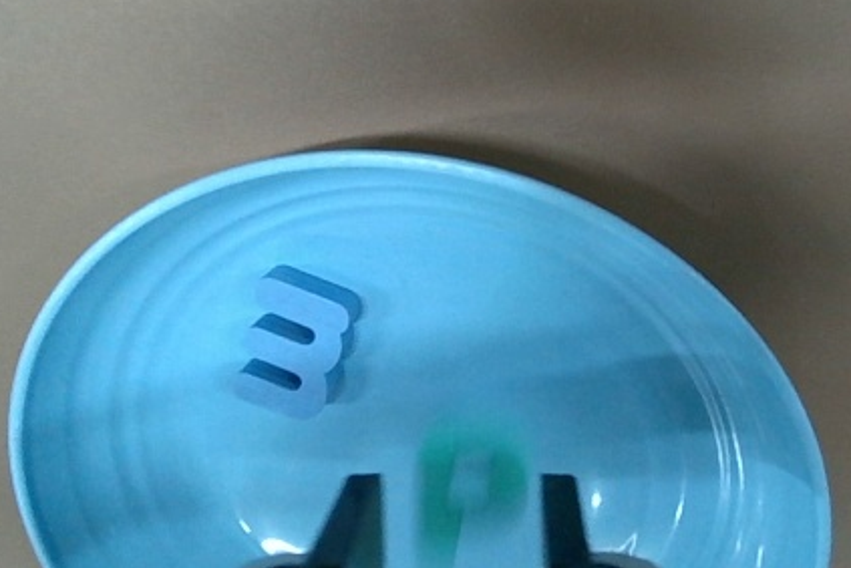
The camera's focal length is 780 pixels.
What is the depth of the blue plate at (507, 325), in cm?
17.8
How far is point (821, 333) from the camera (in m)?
0.18
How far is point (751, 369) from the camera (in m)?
0.16
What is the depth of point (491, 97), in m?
0.17
